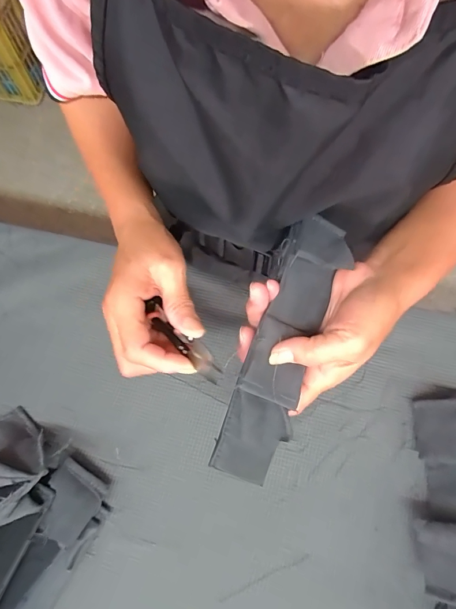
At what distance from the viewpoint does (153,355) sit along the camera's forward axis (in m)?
0.24

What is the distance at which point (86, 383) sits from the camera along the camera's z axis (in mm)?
382

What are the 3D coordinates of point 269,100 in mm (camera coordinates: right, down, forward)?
(19, -94, 172)

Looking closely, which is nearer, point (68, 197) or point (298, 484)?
point (298, 484)

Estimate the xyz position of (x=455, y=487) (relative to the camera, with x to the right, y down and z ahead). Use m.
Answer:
(0.185, 0.149, 0.305)

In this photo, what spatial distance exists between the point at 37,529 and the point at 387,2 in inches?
15.74

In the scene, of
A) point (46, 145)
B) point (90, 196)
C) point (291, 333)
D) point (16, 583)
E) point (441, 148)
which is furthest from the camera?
point (46, 145)

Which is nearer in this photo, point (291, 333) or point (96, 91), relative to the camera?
point (291, 333)

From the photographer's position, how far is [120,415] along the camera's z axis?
1.206 feet

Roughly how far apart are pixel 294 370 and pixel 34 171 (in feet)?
5.13

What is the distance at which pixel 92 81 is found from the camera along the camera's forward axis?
0.31 meters

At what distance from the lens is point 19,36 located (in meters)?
1.38

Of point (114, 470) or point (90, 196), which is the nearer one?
point (114, 470)

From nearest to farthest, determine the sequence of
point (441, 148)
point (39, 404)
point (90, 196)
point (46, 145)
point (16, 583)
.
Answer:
point (441, 148) → point (16, 583) → point (39, 404) → point (90, 196) → point (46, 145)

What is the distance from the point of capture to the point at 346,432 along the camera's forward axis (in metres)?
0.35

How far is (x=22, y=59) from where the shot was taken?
1430 millimetres

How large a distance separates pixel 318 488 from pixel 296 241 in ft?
0.73

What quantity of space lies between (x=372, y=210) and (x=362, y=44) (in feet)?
0.36

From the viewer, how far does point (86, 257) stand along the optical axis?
0.42 m

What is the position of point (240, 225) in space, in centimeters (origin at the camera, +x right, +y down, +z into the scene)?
(0.9, -5.6, 26.4)

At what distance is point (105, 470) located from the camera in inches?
13.32

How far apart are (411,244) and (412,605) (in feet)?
0.94

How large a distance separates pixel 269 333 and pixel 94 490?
0.22 m
